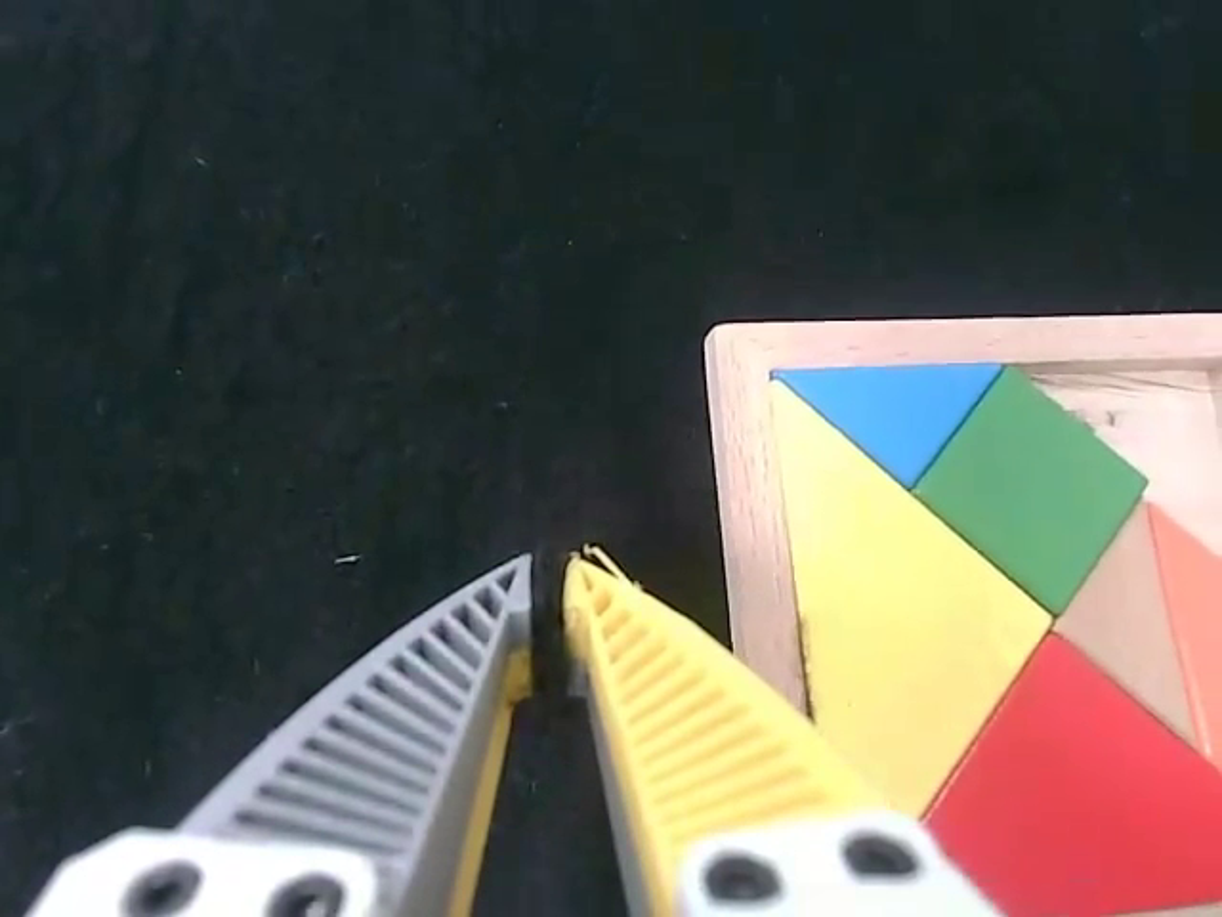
check: width of the green square < 6 cm? Yes or no? -> Yes.
What is the Euclidean distance between the green square located at [1032, 486] and the blue triangle located at [890, 405]? Reply in plain English. -> 3.3 cm or so.
